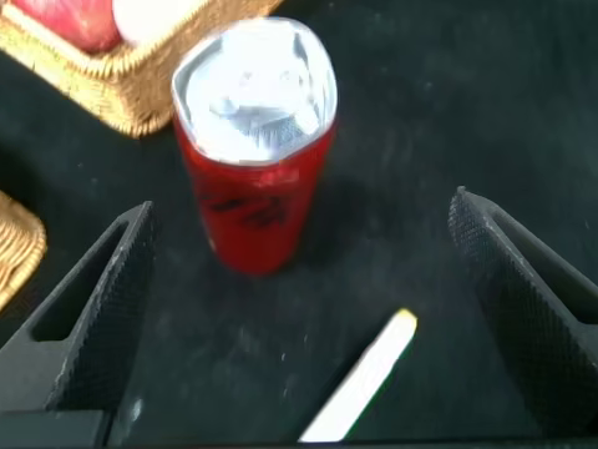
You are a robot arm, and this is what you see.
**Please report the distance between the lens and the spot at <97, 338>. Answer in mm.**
78 millimetres

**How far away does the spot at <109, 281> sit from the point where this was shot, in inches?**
3.3 inches

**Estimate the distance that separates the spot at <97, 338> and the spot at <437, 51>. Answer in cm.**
34.5 centimetres

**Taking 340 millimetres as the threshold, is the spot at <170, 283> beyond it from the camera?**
nope

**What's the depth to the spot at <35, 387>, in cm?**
6.4 centimetres

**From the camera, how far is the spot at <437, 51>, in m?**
0.338 metres

